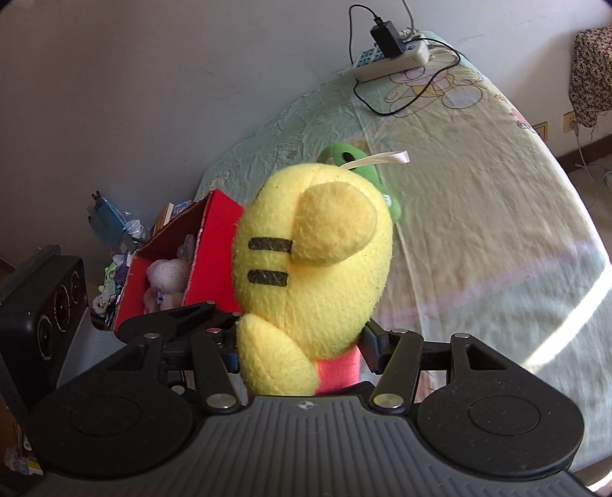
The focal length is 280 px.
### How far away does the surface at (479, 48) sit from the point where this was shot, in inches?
19

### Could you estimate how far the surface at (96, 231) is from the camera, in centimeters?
104

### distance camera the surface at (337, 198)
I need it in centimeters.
9

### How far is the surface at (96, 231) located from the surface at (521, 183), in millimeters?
1433

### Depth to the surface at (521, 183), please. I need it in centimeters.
23

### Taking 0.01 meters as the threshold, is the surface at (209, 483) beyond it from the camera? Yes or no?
Yes.

